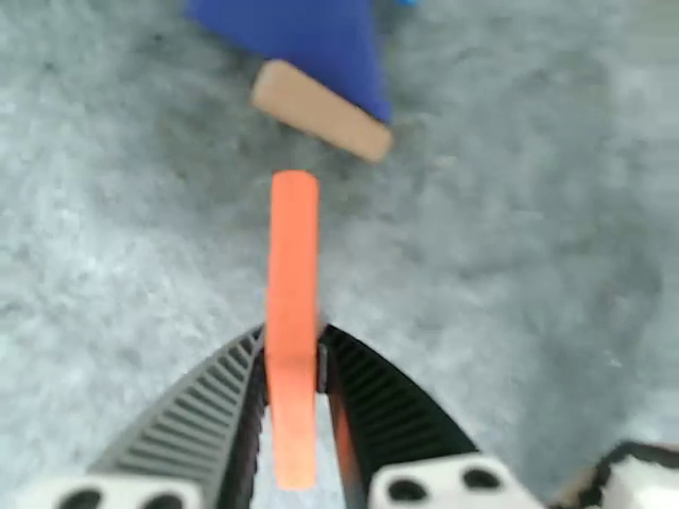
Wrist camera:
Q1. I'd like the distance from the camera to point <642, 384>. [cm]
A1. around 18.6 cm

Q2. Give an estimate of the distance between point <642, 384> and point <647, 140>. [cm]
A2. around 10.5 cm

Q3. Need depth of point <125, 104> from the camera. [cm]
A3. around 11.4 cm

